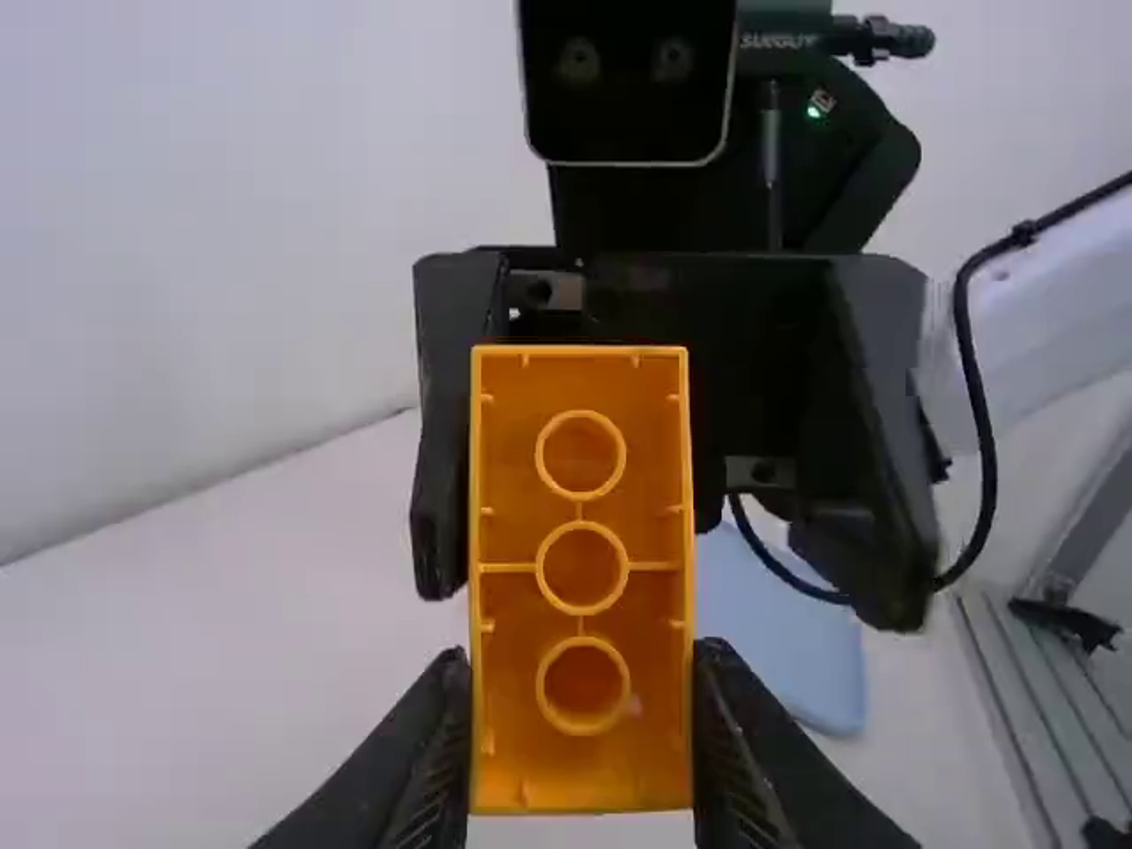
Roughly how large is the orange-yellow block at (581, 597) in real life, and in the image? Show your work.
True span ≈ 6.4 cm
Endpoints: (581, 347), (581, 810)
Apparent span = 810 − 347 = 463 px
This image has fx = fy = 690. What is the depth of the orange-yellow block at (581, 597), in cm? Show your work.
Depth = focal length × true span / apparent span = 690 × 6.4 / 463 = 9.5 cm
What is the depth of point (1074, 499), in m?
0.77
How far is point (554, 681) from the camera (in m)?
0.10
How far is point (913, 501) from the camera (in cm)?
9.6
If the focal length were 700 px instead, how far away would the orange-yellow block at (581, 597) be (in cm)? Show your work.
Depth = focal length × true span / apparent span = 700 × 6.4 / 463 = 9.7 cm
